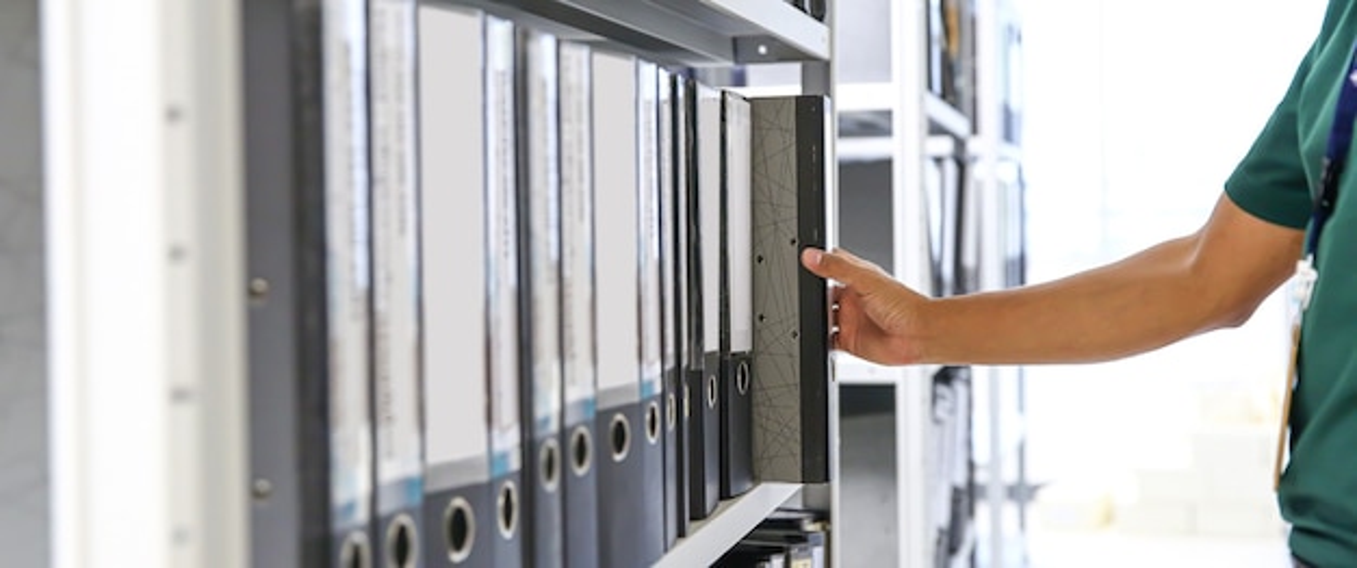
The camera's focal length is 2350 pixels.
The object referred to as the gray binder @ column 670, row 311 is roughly 0.32 m long.
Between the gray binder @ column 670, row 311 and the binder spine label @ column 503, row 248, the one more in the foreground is the binder spine label.
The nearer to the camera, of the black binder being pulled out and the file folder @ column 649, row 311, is the file folder.
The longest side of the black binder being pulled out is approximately 0.30 m.
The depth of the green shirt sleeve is 1.85 m.
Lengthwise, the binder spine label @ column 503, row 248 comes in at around 0.25 m.
